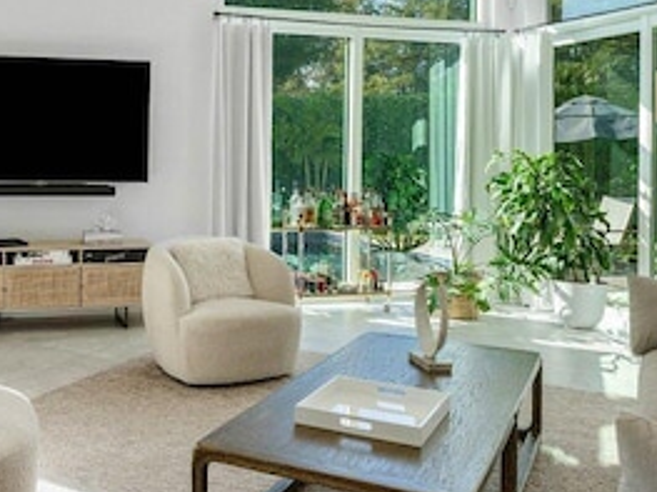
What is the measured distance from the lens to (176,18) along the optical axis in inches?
231

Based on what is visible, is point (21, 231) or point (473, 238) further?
point (473, 238)

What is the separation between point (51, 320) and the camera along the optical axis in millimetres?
5644

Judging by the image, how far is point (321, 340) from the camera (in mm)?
5453

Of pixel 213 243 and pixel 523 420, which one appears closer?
pixel 523 420

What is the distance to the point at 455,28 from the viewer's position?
6.88 meters

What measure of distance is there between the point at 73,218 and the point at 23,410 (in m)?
3.29

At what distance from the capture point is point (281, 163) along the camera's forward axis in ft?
21.3

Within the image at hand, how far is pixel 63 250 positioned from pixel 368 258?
8.58ft

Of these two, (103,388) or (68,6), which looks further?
(68,6)

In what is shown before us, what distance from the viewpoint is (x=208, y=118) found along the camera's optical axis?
6026mm

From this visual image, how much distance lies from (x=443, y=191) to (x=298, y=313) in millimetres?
2928

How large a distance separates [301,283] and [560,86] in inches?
103

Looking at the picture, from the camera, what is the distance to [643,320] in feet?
12.2

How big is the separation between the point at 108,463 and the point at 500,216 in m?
4.08

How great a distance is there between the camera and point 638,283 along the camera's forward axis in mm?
3796

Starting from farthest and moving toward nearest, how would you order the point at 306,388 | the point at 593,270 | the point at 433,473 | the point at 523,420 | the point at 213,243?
the point at 593,270 → the point at 213,243 → the point at 523,420 → the point at 306,388 → the point at 433,473

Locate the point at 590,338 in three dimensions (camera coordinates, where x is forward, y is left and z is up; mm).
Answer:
(5949, -1711, -592)

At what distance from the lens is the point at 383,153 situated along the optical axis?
6.87 m

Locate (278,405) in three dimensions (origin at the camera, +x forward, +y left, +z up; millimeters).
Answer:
(2769, 179, -523)

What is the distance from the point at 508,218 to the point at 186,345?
3.08 metres

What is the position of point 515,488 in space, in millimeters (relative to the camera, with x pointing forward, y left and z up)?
(3054, -616, -819)

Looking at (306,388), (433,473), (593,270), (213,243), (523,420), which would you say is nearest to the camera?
(433,473)
